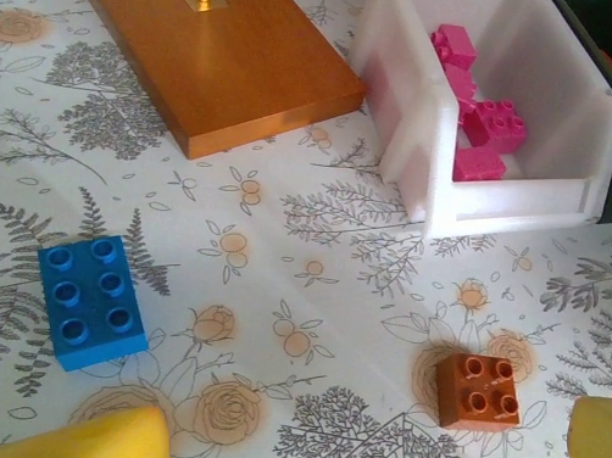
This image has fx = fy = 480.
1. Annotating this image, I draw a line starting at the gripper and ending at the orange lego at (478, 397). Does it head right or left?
right
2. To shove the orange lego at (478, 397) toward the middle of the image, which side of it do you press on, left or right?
right
